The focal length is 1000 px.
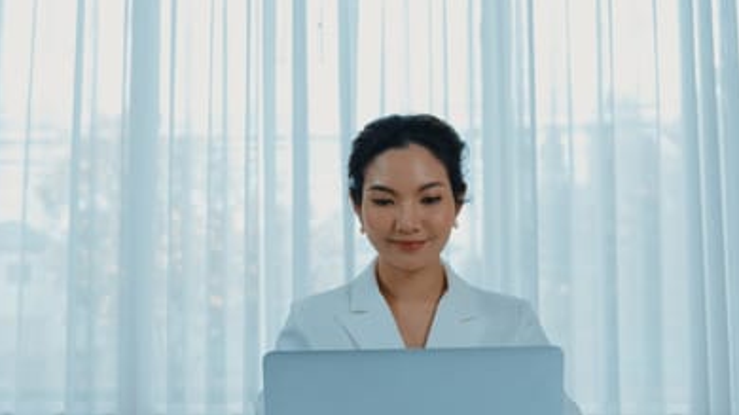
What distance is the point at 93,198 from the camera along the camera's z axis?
118 inches

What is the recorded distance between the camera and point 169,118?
9.85 ft

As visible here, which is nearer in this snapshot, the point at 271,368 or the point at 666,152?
the point at 271,368

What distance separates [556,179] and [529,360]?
1.80 meters

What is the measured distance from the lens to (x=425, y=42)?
3001 mm

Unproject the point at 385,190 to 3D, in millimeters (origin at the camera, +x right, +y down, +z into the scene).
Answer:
(33, -36, 2106)

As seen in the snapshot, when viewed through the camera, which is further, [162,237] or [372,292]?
[162,237]

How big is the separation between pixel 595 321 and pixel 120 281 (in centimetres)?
140

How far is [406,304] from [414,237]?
0.53 ft

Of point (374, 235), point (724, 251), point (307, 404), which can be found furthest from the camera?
point (724, 251)

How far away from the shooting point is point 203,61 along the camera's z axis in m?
3.03

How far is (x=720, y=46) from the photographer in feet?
9.69

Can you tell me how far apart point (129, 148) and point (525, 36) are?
4.02ft

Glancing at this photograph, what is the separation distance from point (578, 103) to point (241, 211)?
1.04m

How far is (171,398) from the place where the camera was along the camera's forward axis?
2904mm

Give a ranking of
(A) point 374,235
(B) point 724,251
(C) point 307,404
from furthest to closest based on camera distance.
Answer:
1. (B) point 724,251
2. (A) point 374,235
3. (C) point 307,404

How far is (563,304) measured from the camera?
9.46 ft

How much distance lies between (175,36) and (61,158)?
509 mm

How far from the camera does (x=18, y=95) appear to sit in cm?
307

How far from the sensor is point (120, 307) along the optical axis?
2.96m

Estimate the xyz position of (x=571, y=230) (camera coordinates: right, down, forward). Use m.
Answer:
(0.58, 0.07, 2.91)

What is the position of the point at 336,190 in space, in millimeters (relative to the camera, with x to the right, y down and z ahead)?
(-99, -50, 2967)
